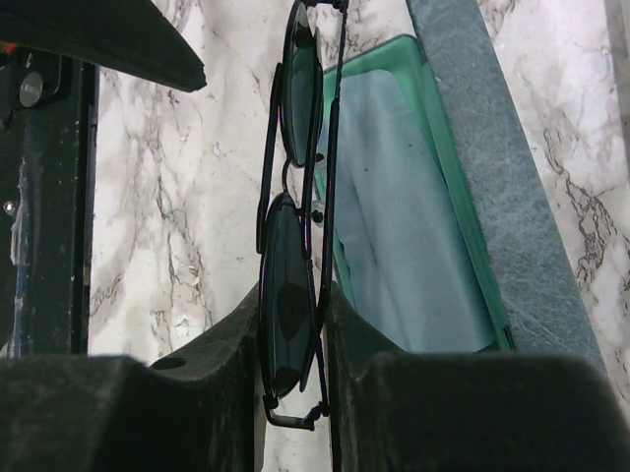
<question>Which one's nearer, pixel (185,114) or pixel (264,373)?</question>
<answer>Pixel (264,373) is the nearer one.</answer>
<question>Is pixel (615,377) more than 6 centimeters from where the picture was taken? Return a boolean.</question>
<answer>True</answer>
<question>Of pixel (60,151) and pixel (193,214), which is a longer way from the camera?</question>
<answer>Pixel (60,151) is the farther one.</answer>
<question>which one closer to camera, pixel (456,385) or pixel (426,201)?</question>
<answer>Pixel (456,385) is in front.</answer>
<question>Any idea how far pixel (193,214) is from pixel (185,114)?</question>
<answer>About 6.9 centimeters apart.</answer>
